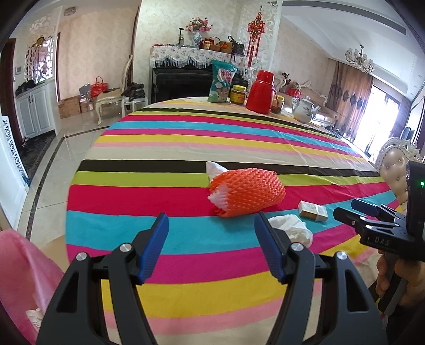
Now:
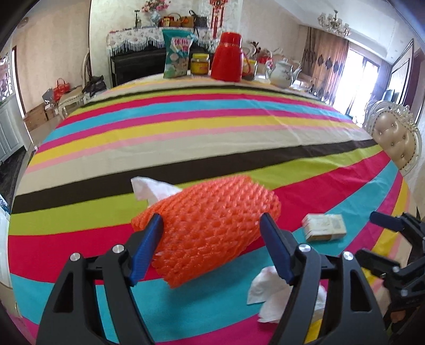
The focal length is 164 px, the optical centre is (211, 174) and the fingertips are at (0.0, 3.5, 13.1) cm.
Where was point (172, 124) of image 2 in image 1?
[220, 138]
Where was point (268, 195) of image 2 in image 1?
[281, 186]
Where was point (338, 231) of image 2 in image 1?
[321, 214]
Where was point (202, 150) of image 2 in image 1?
[240, 158]
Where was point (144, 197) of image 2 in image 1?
[211, 172]
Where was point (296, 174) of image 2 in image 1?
[299, 181]
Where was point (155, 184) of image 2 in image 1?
[219, 166]
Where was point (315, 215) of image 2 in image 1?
[307, 202]
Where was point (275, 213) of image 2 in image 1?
[282, 196]
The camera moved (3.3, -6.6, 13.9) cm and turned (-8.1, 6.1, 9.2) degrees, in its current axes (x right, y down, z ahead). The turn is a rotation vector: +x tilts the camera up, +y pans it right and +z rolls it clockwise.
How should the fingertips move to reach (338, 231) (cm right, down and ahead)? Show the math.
Same point in image 1: (321, 214)
Lens distortion: too large to triangulate
Depth ≈ 15.3 cm
Right of the camera ≈ 16.2 cm
Down from the camera ≈ 7.3 cm
Offset = (right, down, depth) − fingertips = (16.2, 7.3, 15.3) − (0.0, 3.5, 13.1) = (16.2, 3.8, 2.2) cm
Between the fingers? no
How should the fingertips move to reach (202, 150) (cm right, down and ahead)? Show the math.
Same point in image 1: (240, 158)
Lens distortion: small
Corrected for the turn = (240, 158) rotated by (8.1, -6.1, -9.2) degrees = (218, 131)
Shift in y = 131 − 150 = -19 px
Pixels from centre = 131 − 174 = -43 px
Depth = (focal length × move down − pixels from centre × move ahead) ÷ shift = (164 × (-6.6) − (-43) × 13.9) ÷ (-19) = (-1082.4 − (-597.7)) ÷ (-19) = -484.7 ÷ (-19) = 25.5 cm
Right of the camera = (x − centre x) × depth ÷ focal length = (202 − 211) × 25.5 ÷ 164 = -1.4 cm
Down from the camera = (y − centre y) × depth ÷ focal length = (150 − 174) × 25.5 ÷ 164 = -3.7 cm
Offset = (right, down, depth) − fingertips = (-1.4, -3.7, 25.5) − (0.0, 3.5, 13.1) = (-1.4, -7.2, 12.4) cm
Between the fingers? no
